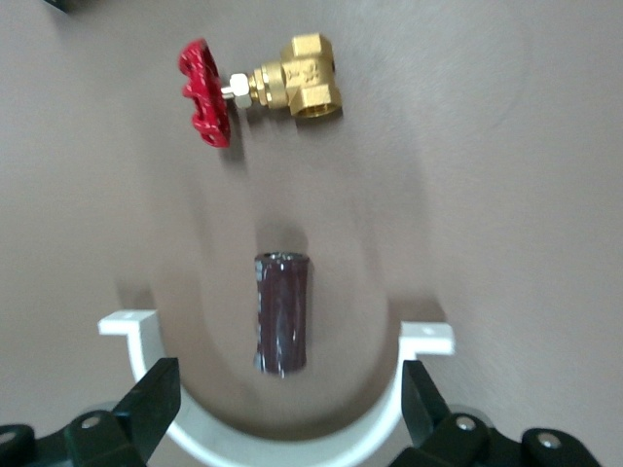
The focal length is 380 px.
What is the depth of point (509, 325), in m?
0.200
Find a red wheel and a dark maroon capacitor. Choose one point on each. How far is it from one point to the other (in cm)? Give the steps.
Red wheel: pixel (203, 91), depth ~ 17.1 cm
Dark maroon capacitor: pixel (283, 311), depth ~ 19.8 cm
Offset in the image plane ~ 11.1 cm
Depth offset = 19.8 - 17.1 = 2.7 cm
Distance = sqrt(offset in the image plane**2 + depth offset**2) = sqrt(11.1**2 + 2.7**2) = 11.4 cm
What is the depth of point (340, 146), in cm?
20.6
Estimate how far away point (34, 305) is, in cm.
25.9
